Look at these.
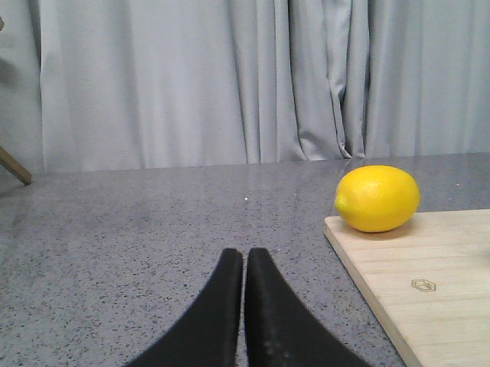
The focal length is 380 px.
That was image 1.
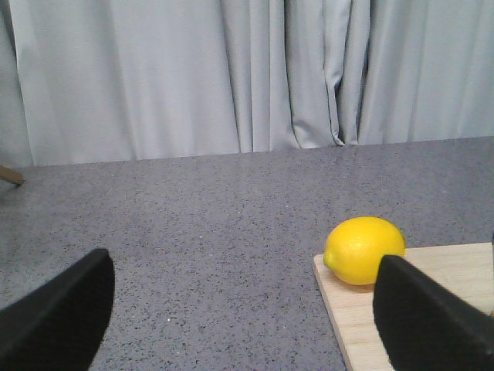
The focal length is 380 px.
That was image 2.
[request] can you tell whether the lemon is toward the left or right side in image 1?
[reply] Right.
